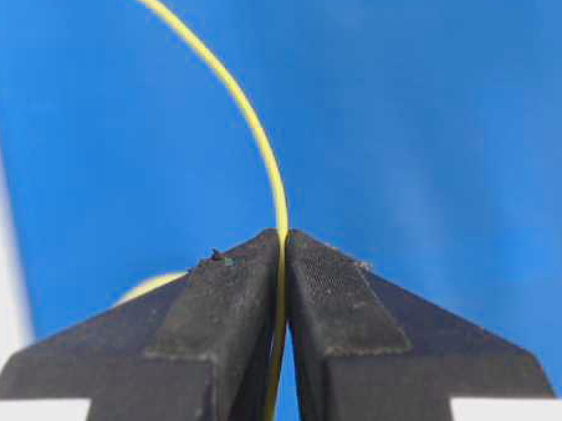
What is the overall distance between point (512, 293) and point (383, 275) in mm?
49

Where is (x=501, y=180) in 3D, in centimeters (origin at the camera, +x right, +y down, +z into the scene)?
(8.0, -1.1, 28.9)

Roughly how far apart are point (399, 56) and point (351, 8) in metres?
0.025

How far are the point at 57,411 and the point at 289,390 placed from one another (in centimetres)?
20.9

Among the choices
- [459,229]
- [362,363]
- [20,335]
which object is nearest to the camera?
[362,363]

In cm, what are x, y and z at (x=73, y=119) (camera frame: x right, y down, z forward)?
(-7.1, -3.1, 27.0)

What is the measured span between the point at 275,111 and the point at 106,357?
8.24 inches

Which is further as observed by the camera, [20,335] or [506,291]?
[506,291]

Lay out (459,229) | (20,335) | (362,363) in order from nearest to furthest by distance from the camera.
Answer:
(362,363), (20,335), (459,229)

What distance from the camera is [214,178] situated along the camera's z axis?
0.904 ft

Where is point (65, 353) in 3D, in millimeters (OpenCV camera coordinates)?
(-21, 14, 77)

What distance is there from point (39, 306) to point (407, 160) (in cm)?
13.8

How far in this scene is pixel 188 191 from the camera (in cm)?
27.4

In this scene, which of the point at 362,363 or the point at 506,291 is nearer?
the point at 362,363

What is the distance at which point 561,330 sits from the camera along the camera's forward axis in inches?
11.36

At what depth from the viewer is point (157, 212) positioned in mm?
272

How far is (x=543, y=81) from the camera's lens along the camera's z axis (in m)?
0.292

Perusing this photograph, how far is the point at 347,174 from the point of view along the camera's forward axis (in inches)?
11.08

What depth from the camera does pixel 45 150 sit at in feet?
0.882

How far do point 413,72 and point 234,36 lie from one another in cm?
6.6

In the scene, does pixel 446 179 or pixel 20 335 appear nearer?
pixel 20 335

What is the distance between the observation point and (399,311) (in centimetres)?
9.8

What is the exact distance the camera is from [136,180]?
272mm
